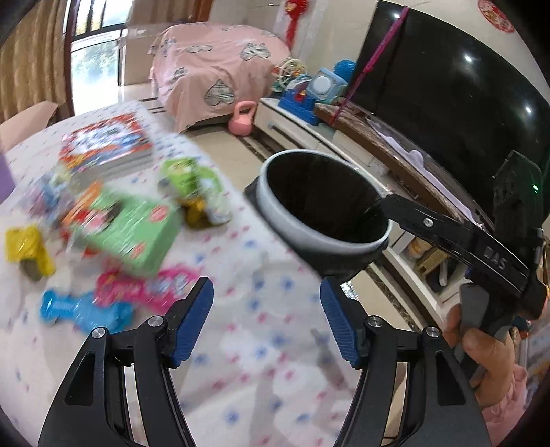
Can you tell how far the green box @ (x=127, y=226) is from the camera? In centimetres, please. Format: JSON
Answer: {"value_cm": 12.0}
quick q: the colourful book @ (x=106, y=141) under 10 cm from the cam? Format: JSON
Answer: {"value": false}
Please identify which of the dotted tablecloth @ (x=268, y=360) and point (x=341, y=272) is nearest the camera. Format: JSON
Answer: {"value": "dotted tablecloth @ (x=268, y=360)"}
